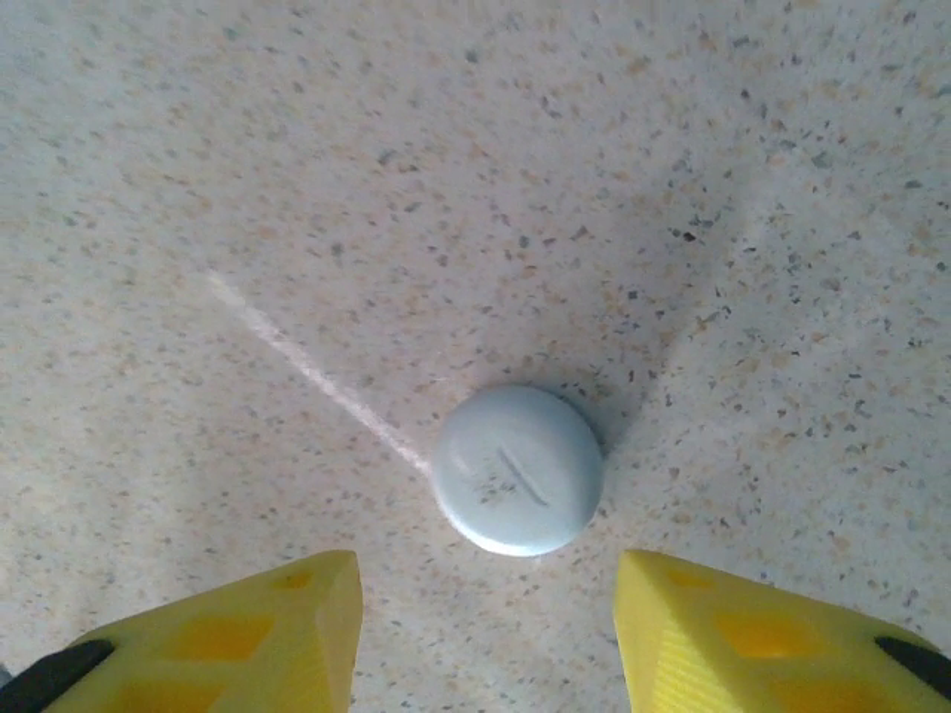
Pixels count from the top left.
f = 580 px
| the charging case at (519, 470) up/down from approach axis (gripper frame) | 0.023 m down |
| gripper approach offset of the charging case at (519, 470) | 0.059 m |
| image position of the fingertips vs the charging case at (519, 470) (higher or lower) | lower |
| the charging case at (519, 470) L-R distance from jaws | 0.009 m to the right |
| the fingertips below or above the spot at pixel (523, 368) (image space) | below |
